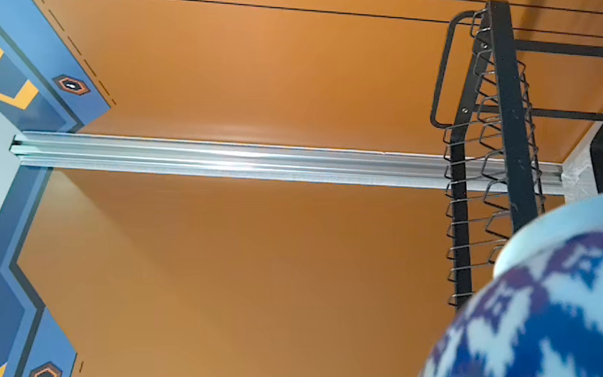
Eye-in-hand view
- What's the range from the camera to pixel (61, 368)? Answer in centimetres.
- Its depth is about 81.1 centimeters.
- Need depth of pixel (241, 345) from the camera. Answer in centimetres.
- I'd estimate 79.3 centimeters.
- How much distance lies between pixel (276, 266) and pixel (401, 226), point to point? Answer in centimetres.
- approx 21.8 centimeters
